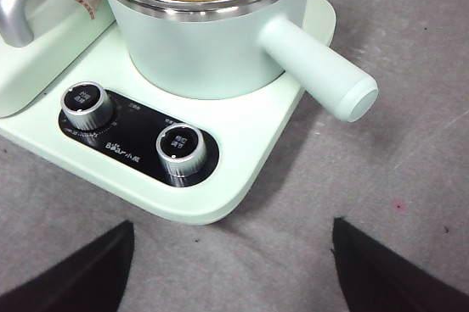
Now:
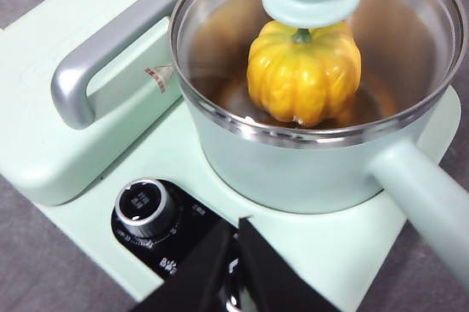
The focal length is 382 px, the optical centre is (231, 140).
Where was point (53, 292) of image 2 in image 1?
[11, 202]
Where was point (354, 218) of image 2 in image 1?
[259, 97]
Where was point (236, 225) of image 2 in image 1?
[166, 113]
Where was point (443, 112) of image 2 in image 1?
[323, 20]
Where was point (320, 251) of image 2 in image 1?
[234, 122]
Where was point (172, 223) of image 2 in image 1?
[113, 118]
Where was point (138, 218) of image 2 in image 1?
[81, 110]
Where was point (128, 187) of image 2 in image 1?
[71, 89]
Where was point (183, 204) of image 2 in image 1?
[121, 104]
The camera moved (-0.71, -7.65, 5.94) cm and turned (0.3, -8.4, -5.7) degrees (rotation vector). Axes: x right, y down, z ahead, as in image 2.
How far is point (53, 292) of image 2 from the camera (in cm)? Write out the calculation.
Same point in image 1: (11, 202)
Lens distortion: small
Corrected for the turn = (11, 202) rotated by (-0.3, 8.4, 5.7) degrees = (75, 182)
Parallax in y = 182 - 292 = -110 px
Pixels from centre = 182 - 140 = 42 px
Depth = (focal length · move down - pixels from centre · move ahead) / parallax = (382 · (-7.65) - 42 · 5.94) / (-110) = (-2922.3 - 249.48) / (-110) = -3171.78 / (-110) = 28.8 cm
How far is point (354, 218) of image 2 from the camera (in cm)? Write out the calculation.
Same point in image 1: (259, 97)
Lens distortion: small
Corrected for the turn = (259, 97) rotated by (-0.3, 8.4, 5.7) degrees = (320, 104)
Parallax in y = 104 - 218 = -114 px
Pixels from centre = 104 - 140 = -36 px
Depth = (focal length · move down - pixels from centre · move ahead) / parallax = (382 · (-7.65) - (-36) · 5.94) / (-114) = (-2922.3 - (-213.84)) / (-114) = -2708.46 / (-114) = 23.8 cm
